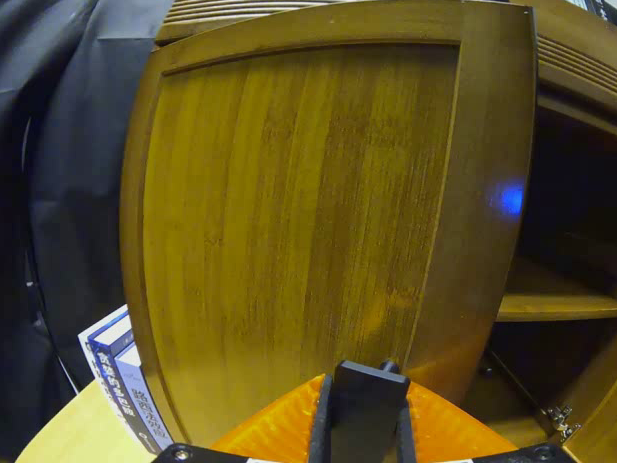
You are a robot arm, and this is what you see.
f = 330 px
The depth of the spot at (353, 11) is 11.7 cm.
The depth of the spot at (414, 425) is 8.7 cm.
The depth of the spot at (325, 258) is 15.2 cm.
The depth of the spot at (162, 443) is 32.0 cm.
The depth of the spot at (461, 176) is 11.4 cm.
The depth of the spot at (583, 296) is 26.7 cm.
